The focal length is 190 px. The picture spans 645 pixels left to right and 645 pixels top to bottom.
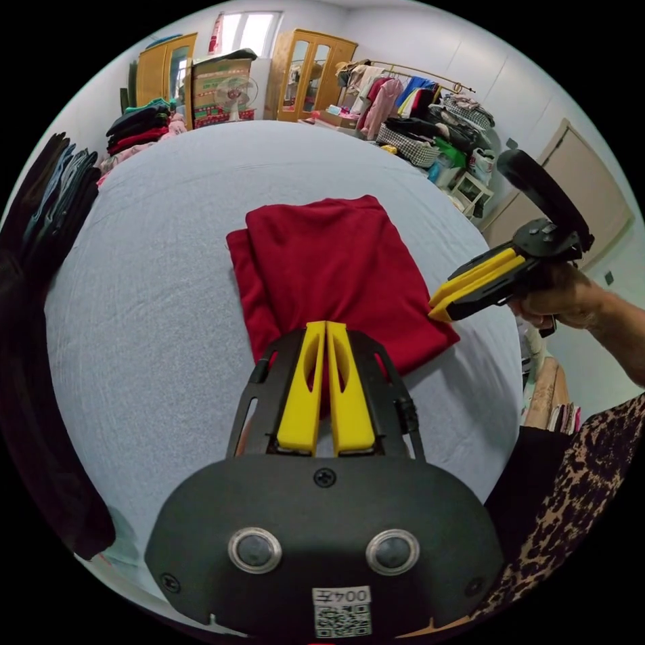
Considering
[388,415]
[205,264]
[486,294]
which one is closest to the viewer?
[388,415]

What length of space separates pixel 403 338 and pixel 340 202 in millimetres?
188

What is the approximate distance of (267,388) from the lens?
78mm

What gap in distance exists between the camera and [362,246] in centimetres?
20.5

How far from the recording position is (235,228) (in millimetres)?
208

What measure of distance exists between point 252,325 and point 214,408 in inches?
3.00

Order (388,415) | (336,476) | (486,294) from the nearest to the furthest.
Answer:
(336,476), (388,415), (486,294)

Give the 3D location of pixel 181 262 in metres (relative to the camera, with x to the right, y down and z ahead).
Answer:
(-0.159, -0.068, 0.175)

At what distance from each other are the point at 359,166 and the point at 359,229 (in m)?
0.305

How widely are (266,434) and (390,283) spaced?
0.617ft

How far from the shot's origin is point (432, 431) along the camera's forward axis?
0.158 m

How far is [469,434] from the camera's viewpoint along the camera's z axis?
162mm

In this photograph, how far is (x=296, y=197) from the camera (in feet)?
0.837

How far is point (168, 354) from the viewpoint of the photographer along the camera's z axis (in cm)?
13.7

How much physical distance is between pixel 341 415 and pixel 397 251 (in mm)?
215

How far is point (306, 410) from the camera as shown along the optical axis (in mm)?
70

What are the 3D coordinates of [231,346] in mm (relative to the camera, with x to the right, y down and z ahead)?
(-80, 20, 155)

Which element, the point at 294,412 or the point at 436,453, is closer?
the point at 294,412

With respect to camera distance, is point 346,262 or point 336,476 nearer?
point 336,476

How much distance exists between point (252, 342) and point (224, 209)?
202mm

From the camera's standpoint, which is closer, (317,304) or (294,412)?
(294,412)

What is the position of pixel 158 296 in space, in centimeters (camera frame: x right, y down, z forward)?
(-17.2, -2.9, 15.5)

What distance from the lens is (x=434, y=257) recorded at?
0.268 meters
